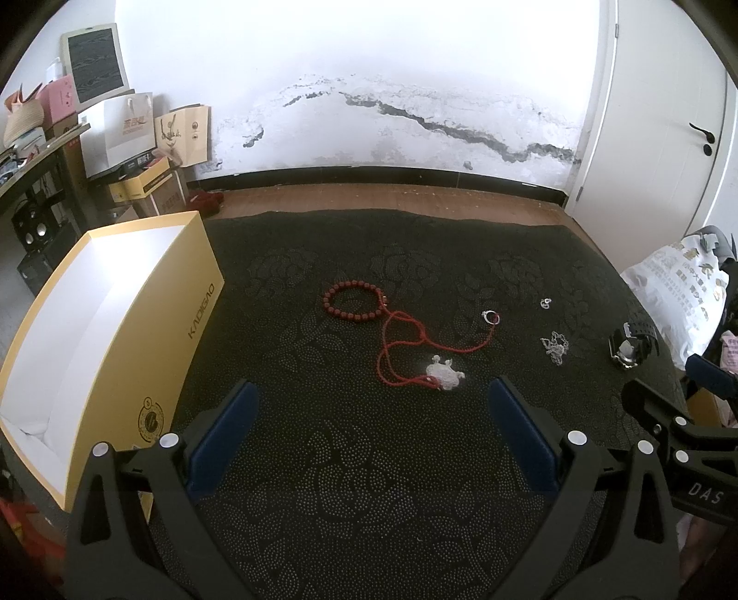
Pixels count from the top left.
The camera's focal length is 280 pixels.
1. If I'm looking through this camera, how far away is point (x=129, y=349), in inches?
It's roughly 6.1 in from the lens.
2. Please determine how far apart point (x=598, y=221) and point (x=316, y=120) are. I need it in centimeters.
roughly 169.5 cm
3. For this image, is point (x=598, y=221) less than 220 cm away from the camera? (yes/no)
yes
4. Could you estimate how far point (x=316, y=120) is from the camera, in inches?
Looks like 49.3 in.
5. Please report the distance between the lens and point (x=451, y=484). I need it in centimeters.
Its depth is about 18.5 cm.
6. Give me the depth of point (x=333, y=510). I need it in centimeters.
About 17.1 cm from the camera.
